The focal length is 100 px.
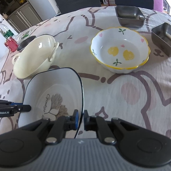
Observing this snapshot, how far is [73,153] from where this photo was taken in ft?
0.145

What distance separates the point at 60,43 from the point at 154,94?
13.57 inches

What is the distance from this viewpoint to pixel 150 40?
9.70 inches

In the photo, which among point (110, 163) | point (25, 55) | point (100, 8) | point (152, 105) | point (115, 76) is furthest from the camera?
point (100, 8)

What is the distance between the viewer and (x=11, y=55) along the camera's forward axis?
45.5cm

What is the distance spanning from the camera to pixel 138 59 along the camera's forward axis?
0.739 feet

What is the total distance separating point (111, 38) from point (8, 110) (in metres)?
0.326

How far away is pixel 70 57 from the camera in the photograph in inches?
11.64

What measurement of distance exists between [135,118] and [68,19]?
1.696 feet

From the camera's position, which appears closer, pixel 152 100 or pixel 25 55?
pixel 152 100

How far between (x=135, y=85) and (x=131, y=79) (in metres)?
0.018

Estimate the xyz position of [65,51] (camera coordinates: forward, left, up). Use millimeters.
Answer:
(314, 69, 114)

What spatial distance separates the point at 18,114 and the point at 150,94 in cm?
39.4

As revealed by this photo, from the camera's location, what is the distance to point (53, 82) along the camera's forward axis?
0.203 metres

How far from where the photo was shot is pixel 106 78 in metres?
0.235

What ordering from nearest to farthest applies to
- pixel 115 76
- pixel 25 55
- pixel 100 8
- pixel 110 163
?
pixel 110 163 < pixel 115 76 < pixel 25 55 < pixel 100 8

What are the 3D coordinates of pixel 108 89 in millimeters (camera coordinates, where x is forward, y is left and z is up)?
(223, -53, -9)

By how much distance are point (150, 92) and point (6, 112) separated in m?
0.325

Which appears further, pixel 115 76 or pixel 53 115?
pixel 115 76

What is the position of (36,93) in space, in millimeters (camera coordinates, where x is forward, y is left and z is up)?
(218, 119, -20)

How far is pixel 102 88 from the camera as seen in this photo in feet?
0.747

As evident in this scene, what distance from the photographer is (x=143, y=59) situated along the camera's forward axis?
19.6 centimetres

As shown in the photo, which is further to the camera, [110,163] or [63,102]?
[63,102]
